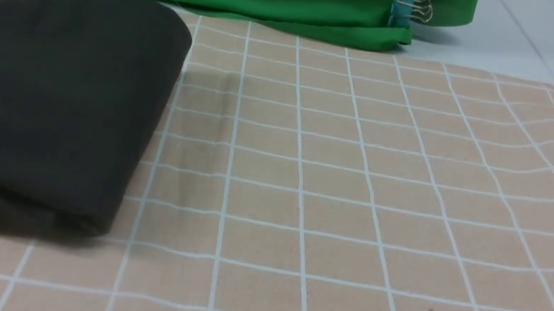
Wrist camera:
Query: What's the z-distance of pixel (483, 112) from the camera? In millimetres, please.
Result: 529 millimetres.
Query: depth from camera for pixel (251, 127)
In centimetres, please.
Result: 44.8 centimetres.
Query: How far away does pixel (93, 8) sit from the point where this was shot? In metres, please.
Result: 0.451 metres.
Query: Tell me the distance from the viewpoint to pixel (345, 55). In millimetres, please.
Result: 577 millimetres.
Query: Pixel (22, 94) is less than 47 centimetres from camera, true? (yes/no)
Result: Yes.
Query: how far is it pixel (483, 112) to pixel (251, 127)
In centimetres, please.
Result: 20.2 centimetres.
